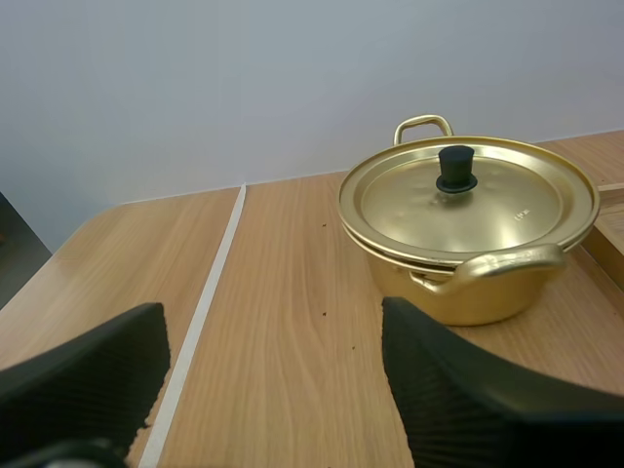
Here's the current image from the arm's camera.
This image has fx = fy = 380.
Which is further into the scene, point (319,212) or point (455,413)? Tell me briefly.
Point (319,212) is the more distant one.
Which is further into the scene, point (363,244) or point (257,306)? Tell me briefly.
Point (257,306) is the more distant one.
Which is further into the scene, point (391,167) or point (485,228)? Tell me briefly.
Point (391,167) is the more distant one.
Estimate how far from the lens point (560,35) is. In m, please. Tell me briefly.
It's 0.391m away.
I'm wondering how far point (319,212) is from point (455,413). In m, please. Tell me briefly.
Estimated: 0.356m.
